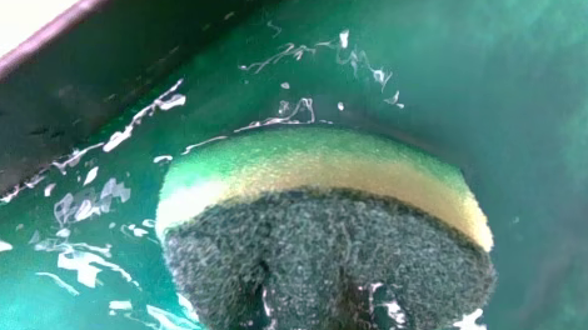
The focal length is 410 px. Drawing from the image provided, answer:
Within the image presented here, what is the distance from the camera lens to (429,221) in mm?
66

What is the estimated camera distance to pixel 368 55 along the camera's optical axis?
78 mm

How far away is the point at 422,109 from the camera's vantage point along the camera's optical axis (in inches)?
3.19

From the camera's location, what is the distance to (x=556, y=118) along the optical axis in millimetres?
82

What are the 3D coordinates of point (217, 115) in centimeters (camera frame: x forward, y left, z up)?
(8.0, 1.5, 0.9)

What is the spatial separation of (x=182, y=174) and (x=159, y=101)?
0.046 ft

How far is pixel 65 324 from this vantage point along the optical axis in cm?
9.1

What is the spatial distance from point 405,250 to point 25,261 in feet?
0.26

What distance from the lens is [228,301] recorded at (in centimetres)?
7.4

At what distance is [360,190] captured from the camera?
0.07 m

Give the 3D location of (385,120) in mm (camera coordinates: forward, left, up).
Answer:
(81, -19, 9)

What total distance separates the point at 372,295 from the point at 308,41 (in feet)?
0.16

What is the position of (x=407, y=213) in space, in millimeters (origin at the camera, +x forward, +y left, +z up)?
(65, -19, -8)

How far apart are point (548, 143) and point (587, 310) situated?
0.05 m

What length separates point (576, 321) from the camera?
0.319 feet

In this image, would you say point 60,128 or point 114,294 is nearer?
point 60,128

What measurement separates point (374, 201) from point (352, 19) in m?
0.04

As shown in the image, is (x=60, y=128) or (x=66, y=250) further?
(x=66, y=250)

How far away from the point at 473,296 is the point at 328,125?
1.72 inches

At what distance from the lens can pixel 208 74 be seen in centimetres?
7.8
